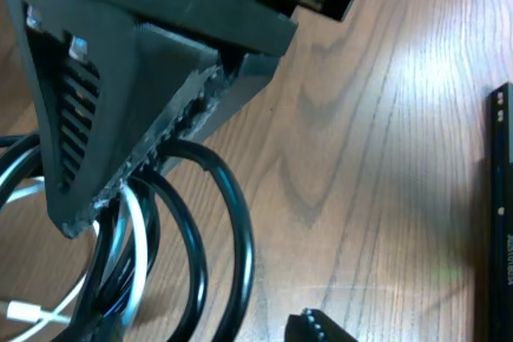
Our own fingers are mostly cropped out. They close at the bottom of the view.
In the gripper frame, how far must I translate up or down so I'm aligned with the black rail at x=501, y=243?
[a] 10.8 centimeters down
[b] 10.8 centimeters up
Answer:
a
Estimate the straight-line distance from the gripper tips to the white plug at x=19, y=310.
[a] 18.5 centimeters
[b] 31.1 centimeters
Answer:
a
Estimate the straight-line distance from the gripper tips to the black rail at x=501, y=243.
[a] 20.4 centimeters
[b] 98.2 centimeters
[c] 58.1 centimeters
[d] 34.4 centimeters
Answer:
d
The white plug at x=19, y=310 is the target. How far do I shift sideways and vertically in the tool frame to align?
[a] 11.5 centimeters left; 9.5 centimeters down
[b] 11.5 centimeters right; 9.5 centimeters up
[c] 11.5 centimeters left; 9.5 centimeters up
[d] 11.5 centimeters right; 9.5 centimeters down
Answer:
a
